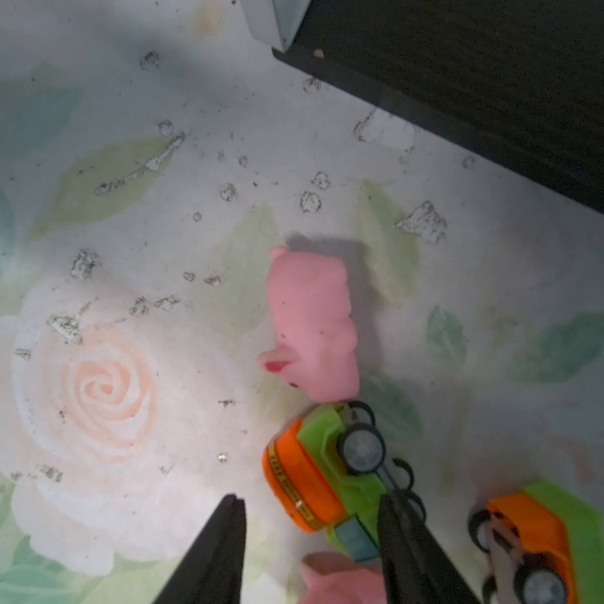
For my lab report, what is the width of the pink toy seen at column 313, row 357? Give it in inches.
1.1
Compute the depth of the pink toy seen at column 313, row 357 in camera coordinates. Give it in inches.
4.4
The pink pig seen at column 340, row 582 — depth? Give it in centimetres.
11.7
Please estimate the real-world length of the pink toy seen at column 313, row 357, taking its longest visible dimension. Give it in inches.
1.7
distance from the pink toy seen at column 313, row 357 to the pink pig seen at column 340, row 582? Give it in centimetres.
7.4
